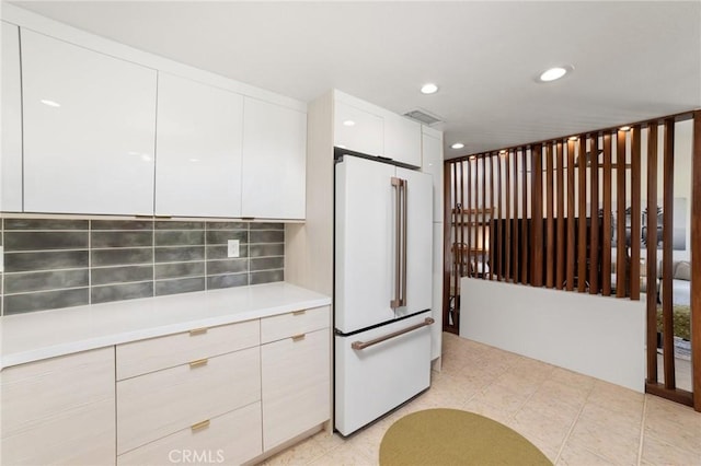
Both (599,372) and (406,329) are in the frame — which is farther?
(599,372)

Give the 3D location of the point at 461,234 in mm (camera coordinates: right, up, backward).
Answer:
(1514, -22, -4074)

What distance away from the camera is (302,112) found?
228cm

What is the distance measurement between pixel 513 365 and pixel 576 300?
0.92 meters

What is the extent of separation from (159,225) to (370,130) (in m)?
1.64

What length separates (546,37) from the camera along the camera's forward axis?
149 cm

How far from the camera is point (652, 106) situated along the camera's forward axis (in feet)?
7.51

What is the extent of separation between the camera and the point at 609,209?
2.79 metres

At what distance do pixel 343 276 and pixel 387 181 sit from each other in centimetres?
76

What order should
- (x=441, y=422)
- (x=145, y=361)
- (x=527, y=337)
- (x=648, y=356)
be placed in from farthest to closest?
(x=527, y=337) → (x=648, y=356) → (x=441, y=422) → (x=145, y=361)

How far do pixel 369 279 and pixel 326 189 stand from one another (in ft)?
2.28

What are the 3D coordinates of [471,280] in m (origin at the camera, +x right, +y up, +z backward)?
(1.57, -0.62, -3.88)

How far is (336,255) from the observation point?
6.67 feet

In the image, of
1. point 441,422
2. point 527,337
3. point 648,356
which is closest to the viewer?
point 441,422

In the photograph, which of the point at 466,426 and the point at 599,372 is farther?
the point at 599,372

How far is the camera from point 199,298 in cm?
201

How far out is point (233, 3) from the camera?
129 centimetres

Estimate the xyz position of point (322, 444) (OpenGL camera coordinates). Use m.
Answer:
(-0.19, -1.41, -1.99)

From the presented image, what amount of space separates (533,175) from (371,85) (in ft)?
7.77

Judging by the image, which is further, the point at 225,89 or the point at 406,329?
the point at 406,329

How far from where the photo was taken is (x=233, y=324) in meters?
1.65

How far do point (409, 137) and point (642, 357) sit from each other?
2809 mm

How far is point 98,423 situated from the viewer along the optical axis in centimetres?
130
